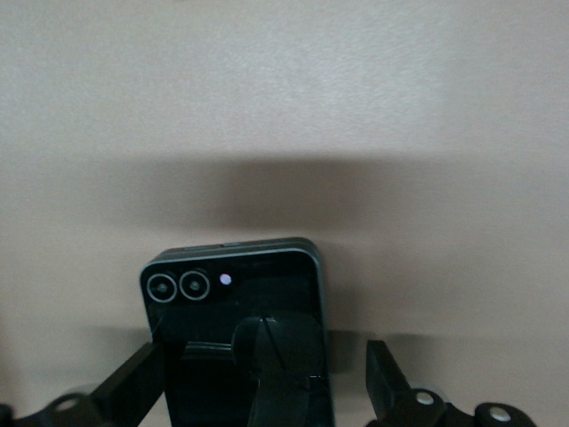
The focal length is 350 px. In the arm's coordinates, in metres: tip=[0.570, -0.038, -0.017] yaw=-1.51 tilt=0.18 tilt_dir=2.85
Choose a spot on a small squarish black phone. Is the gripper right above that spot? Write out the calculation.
Small squarish black phone: at (236, 302)
Going straight down, the gripper lands at: (265, 347)
Error right in the picture: about -0.007 m
Error up in the picture: about 0.035 m
Picture right, in the arm's axes = (cos(yaw), sin(yaw)) = (cos(-1.51), sin(-1.51)) = (0.061, -0.998)
Picture up, in the arm's axes = (-sin(yaw), cos(yaw)) = (0.998, 0.061)
Move = error right * picture right + error up * picture up = -0.007 * (0.061, -0.998) + 0.035 * (0.998, 0.061) = (0.035, 0.009) m
Target = tip + move = (0.570, -0.038) + (0.035, 0.009) = (0.605, -0.029) m
Distance to move = sqrt(0.035^2 + 0.009^2) = 0.036 m
Lined up (within 0.02 m)? 0.036 >= 0.02, so no
